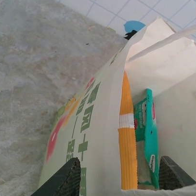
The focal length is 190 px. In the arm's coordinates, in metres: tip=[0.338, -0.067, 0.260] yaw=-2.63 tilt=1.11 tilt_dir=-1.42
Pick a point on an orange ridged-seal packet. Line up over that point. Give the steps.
Orange ridged-seal packet: at (127, 149)
Going straight down, the gripper lands at: (119, 166)
Error right in the picture: about 0.040 m
Error up in the picture: about 0.024 m
Picture right, in the arm's axes = (cos(yaw), sin(yaw)) = (cos(-2.63), sin(-2.63)) = (-0.872, -0.490)
Picture up, in the arm's axes = (-sin(yaw), cos(yaw)) = (0.490, -0.872)
Move = error right * picture right + error up * picture up = 0.040 * (-0.872, -0.490) + 0.024 * (0.490, -0.872) = (-0.023, -0.041) m
New position = tip + move = (0.338, -0.067) + (-0.023, -0.041) = (0.315, -0.108) m
Length of the move = sqrt((-0.023)^2 + (-0.041)^2) = 0.047 m
Lined up already (within 0.02 m)? 0.047 >= 0.02, so no
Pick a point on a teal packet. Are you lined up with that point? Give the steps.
Teal packet: at (149, 139)
Going straight down, the gripper lands at: (119, 166)
Error right in the picture: about 0.121 m
Error up in the picture: about 0.063 m
Picture right, in the arm's axes = (cos(yaw), sin(yaw)) = (cos(-2.63), sin(-2.63)) = (-0.872, -0.490)
Picture up, in the arm's axes = (-sin(yaw), cos(yaw)) = (0.490, -0.872)
Move = error right * picture right + error up * picture up = 0.121 * (-0.872, -0.490) + 0.063 * (0.490, -0.872) = (-0.075, -0.114) m
New position = tip + move = (0.338, -0.067) + (-0.075, -0.114) = (0.263, -0.181) m
Length of the move = sqrt((-0.075)^2 + (-0.114)^2) = 0.136 m
Lined up (within 0.02 m)? 0.136 >= 0.02, so no
